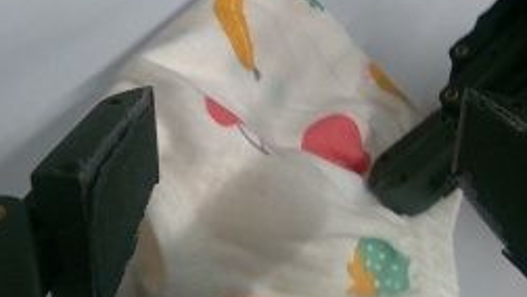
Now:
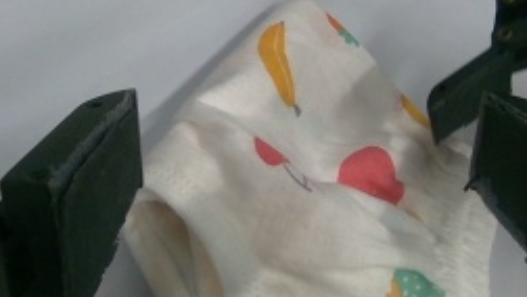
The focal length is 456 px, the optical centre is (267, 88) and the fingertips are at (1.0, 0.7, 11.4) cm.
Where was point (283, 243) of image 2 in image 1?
[236, 211]
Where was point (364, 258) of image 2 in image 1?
[327, 226]
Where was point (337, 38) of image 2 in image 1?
[301, 2]
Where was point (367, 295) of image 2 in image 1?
[327, 266]
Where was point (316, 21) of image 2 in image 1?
out of view
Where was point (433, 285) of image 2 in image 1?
[398, 253]
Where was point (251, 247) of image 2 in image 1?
[199, 215]
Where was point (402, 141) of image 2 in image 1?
[370, 110]
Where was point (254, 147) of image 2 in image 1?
[205, 107]
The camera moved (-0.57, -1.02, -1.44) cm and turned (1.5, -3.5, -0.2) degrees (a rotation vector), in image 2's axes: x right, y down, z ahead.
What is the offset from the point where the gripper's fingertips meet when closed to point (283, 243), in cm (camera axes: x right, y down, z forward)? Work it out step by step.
In image 1: (236, 211)
Lens distortion: small
With the camera's turn undone = (236, 211) rotated by (-1.5, 3.5, 0.2) degrees = (263, 224)
Disparity in x = 263 − 283 = -20 px
Pixels from centre = 263 − 267 = -4 px
Depth = (focal length × move right − pixels from centre × move ahead) / disparity = (456 × (-0.57) − (-4) × (-1.44)) / (-20) = (-259.92 − 5.76) / (-20) = -265.68 / (-20) = 13.3 cm
Right of the camera = (x − centre x) × depth / focal length = (283 − 267) × 13.3 / 456 = 0.5 cm
Down from the camera = (y − centre y) × depth / focal length = (243 − 88) × 13.3 / 456 = 4.5 cm
From the fingertips = (right, down, depth) − fingertips = (0.5, 4.5, 13.3) − (1.0, 0.7, 11.4) = (-0.5, 3.8, 1.9) cm
Would closing now pinch that exact spot? no
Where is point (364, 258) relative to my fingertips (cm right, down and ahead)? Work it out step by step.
In image 1: (327, 226)
Lens distortion: small
With the camera's turn undone = (327, 226) rotated by (-1.5, 3.5, 0.2) degrees = (356, 241)
Disparity in y = 241 − 258 = -17 px
Pixels from centre = 241 − 88 = 153 px
Depth = (focal length × move down − pixels from centre × move ahead) / disparity = (456 × (-1.02) − 153 × (-1.44)) / (-17) = (-465.12 − (-220.32)) / (-17) = -244.8 / (-17) = 14.4 cm
Right of the camera = (x − centre x) × depth / focal length = (364 − 267) × 14.4 / 456 = 3.1 cm
Down from the camera = (y − centre y) × depth / focal length = (258 − 88) × 14.4 / 456 = 5.4 cm
From the fingertips = (right, down, depth) − fingertips = (3.1, 5.4, 14.4) − (1.0, 0.7, 11.4) = (2.1, 4.7, 3.0) cm
Would closing now pinch that exact spot? no
